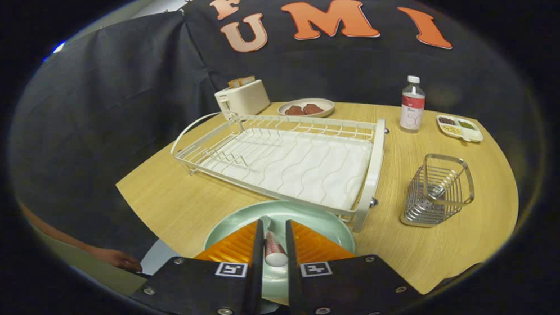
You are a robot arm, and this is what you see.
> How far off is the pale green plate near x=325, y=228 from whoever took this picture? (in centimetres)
Its depth is about 23.8 centimeters.
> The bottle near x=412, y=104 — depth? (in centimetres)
The depth is 32.9 centimeters.
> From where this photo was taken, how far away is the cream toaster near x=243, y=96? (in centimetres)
Looks like 60.2 centimeters.
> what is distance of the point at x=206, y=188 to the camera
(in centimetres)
39.5 centimeters, roughly.
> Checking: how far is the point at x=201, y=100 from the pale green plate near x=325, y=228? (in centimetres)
About 106.7 centimeters.
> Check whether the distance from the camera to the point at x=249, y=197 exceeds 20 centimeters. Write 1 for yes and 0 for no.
1
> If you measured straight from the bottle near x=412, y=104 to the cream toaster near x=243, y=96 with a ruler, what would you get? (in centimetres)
Approximately 52.0 centimeters.
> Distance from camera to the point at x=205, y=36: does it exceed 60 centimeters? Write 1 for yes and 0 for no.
1
